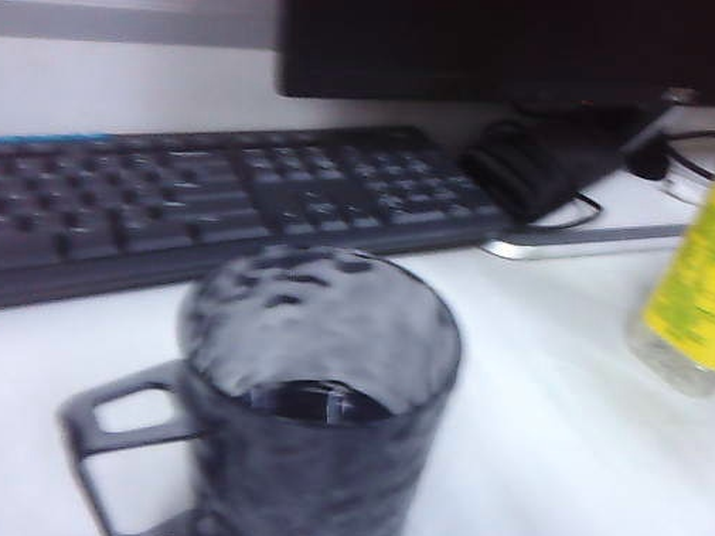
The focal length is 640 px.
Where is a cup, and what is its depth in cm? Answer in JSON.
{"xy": [309, 386], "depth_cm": 22.8}
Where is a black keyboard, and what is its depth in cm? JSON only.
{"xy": [67, 217], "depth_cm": 31.2}
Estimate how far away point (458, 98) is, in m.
0.38
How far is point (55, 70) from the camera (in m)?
0.36
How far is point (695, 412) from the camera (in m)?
0.33
